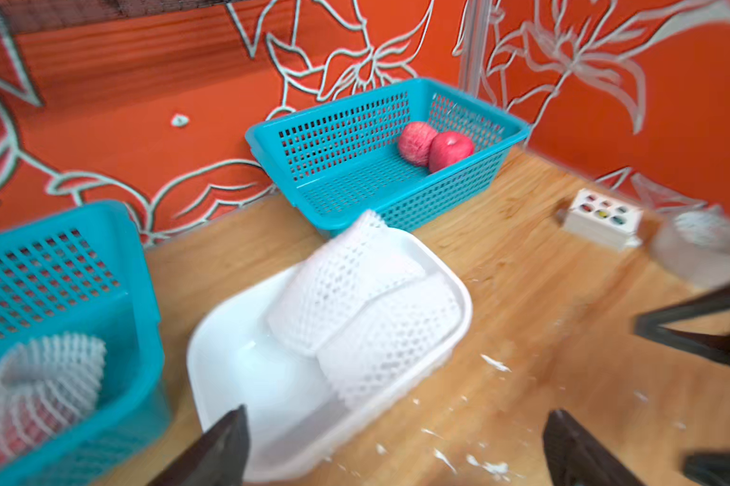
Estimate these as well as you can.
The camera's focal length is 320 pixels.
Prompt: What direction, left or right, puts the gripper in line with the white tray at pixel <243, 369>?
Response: left

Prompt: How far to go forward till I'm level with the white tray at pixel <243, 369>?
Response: 17.2 cm

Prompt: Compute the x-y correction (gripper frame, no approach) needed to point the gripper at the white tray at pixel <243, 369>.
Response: 15.4 cm left, 16.3 cm down

